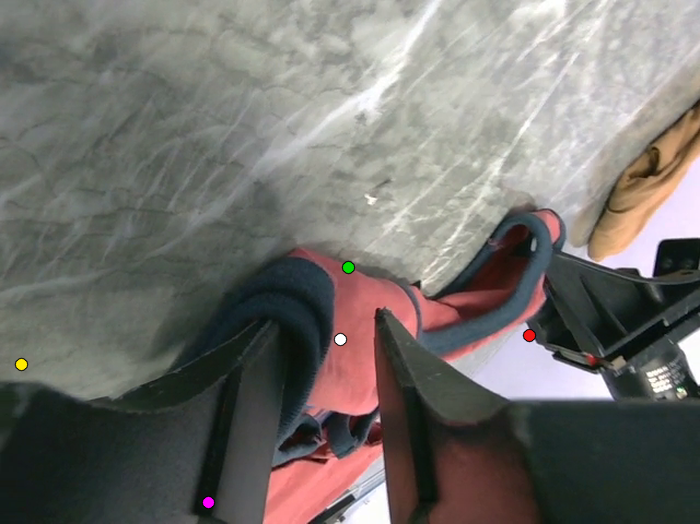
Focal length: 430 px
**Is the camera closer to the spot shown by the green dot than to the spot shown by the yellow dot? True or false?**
False

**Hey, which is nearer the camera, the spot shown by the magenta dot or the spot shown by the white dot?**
spot shown by the magenta dot

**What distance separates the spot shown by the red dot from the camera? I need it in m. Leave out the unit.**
0.701

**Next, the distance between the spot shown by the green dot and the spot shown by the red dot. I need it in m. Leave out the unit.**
0.618

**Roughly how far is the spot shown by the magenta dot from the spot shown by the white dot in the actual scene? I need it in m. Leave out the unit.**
0.093

